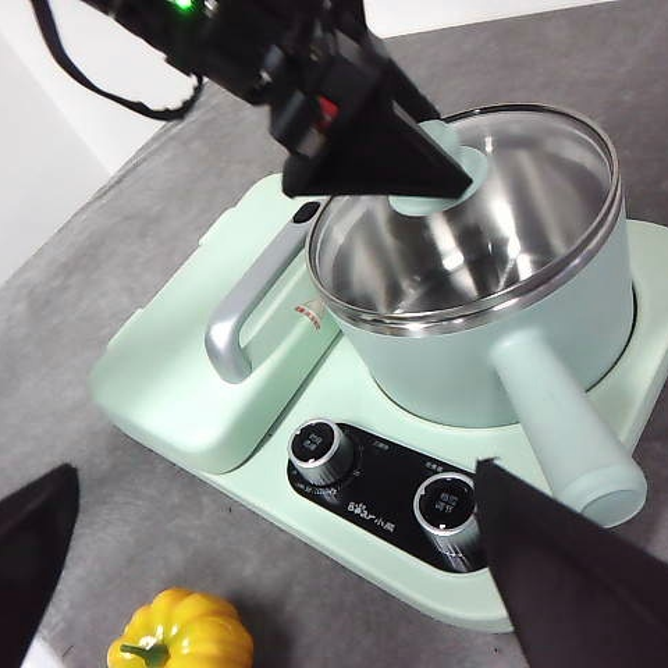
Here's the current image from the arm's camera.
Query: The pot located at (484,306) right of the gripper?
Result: Yes.
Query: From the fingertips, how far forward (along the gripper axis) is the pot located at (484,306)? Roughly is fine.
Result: ~0.15 m.
